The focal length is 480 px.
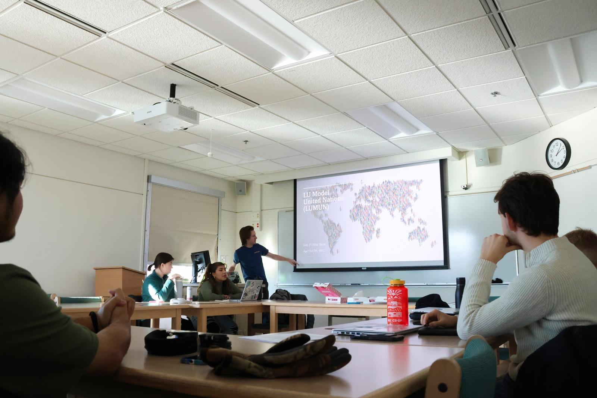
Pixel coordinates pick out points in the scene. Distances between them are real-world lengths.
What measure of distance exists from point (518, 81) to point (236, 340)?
4.23 meters

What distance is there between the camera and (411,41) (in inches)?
151

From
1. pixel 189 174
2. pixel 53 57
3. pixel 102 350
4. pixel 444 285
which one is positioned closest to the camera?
pixel 102 350

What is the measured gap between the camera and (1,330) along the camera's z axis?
795mm

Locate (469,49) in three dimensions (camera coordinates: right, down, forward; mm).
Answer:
(1413, -1240, 3969)

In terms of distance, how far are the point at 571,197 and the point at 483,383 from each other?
17.9 feet

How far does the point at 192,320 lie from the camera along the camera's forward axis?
503 cm

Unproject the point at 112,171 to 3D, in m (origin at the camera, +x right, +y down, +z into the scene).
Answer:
(-2.69, -0.40, 6.93)

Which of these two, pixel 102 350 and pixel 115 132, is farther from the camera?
pixel 115 132

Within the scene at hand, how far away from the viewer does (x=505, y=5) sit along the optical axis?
11.0 ft

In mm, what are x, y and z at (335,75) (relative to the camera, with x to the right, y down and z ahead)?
(349, -1147, 4461)

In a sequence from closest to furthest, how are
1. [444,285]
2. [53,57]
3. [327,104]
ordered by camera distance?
[53,57], [327,104], [444,285]

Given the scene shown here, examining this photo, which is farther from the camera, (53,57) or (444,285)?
(444,285)

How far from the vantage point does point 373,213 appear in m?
7.39

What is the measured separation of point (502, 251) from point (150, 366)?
3.79ft

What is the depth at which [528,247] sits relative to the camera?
61.8 inches

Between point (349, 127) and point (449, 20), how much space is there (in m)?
2.52

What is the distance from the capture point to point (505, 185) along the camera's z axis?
1.62 metres

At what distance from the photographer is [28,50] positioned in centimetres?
399

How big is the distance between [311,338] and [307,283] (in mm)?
6688

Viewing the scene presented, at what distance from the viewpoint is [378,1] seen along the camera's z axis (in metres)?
3.31

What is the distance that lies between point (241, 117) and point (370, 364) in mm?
4810

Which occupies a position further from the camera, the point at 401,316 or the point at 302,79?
the point at 302,79
